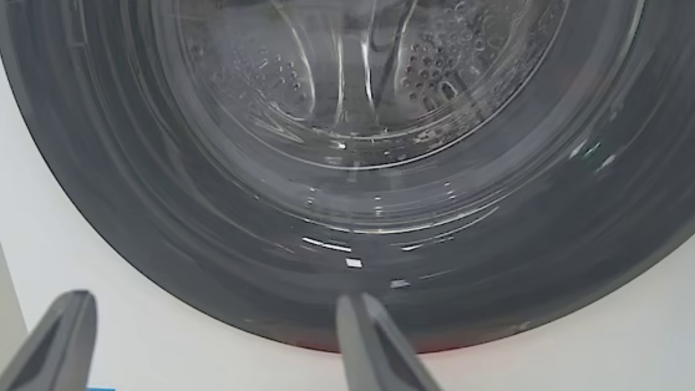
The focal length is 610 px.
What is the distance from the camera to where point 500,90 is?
44.5 centimetres

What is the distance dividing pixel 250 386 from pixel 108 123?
0.875 ft

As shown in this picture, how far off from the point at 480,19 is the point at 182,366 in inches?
14.03

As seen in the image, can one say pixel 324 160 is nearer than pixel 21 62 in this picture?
No

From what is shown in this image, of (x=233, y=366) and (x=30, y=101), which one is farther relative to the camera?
(x=233, y=366)

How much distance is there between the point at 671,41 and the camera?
387 mm

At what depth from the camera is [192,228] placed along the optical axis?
1.372 feet

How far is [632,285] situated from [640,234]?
3.72 inches

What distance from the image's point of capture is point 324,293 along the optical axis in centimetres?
43.4

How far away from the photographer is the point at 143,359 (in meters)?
0.502

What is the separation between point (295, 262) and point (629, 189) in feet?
0.701

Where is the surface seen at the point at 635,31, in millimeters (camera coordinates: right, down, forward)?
(172, -98, 414)

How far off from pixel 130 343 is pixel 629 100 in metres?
0.407

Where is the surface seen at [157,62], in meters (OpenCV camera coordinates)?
(-0.127, -0.090, 0.404)

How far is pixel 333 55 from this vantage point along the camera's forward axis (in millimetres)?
437

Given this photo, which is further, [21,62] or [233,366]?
[233,366]

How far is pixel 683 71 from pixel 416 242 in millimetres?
182

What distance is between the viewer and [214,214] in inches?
16.63

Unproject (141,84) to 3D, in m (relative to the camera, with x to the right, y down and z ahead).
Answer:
(-0.135, -0.074, 0.394)

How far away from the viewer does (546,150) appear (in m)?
0.446

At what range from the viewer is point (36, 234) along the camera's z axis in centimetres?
44.2
